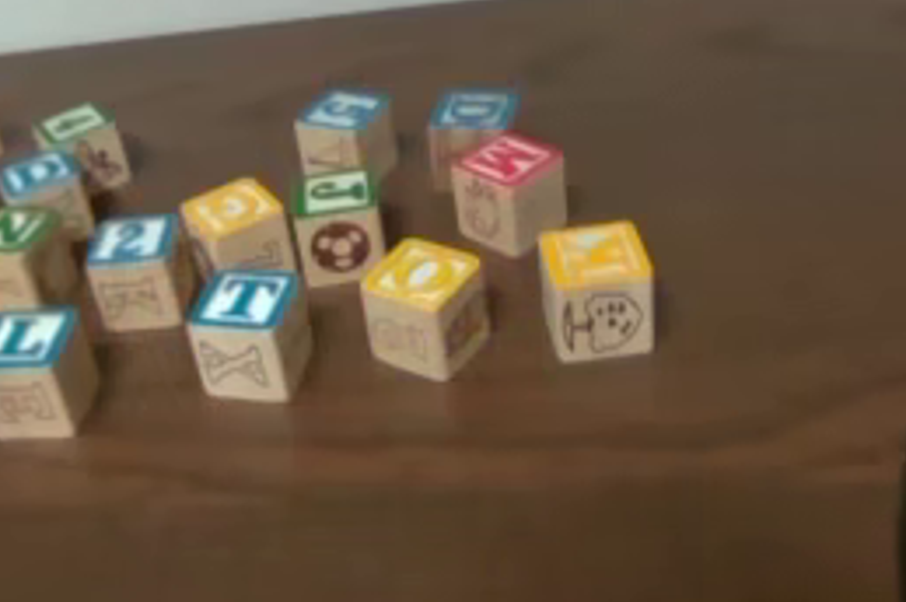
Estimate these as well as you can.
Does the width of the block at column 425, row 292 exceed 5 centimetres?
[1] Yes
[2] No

[2] No

